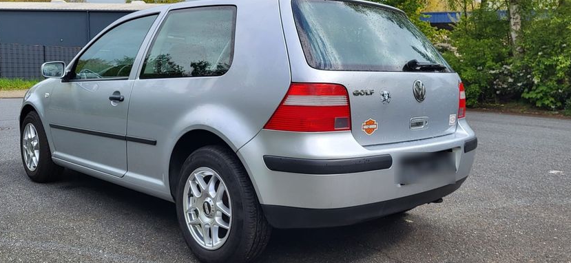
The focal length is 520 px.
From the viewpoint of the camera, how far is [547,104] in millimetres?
15993

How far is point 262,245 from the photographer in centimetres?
291

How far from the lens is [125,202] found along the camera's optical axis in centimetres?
453

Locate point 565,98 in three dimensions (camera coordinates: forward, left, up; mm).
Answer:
(15780, -8272, 970)

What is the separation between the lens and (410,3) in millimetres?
21354

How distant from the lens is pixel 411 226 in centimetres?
399

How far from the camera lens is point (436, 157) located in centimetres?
319

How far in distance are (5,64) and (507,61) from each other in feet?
73.9

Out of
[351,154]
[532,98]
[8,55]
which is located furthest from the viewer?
[8,55]

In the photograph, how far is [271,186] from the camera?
9.06 ft

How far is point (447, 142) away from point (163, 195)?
1884mm

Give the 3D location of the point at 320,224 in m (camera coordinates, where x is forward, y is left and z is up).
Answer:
(2.79, -0.19, -0.50)

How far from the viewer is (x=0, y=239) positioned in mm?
3473

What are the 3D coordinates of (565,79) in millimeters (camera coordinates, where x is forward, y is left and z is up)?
(15826, -8318, 1545)

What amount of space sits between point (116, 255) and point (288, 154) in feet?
4.48

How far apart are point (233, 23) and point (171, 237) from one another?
60.3 inches

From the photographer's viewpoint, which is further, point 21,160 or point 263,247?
point 21,160

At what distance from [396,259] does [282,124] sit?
1.23m

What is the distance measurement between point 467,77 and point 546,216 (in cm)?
1376

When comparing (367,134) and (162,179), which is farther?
(162,179)

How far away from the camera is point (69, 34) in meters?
29.8

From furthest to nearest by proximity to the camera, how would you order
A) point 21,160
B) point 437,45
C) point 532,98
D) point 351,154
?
1. point 437,45
2. point 532,98
3. point 21,160
4. point 351,154

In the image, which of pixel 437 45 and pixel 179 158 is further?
pixel 437 45
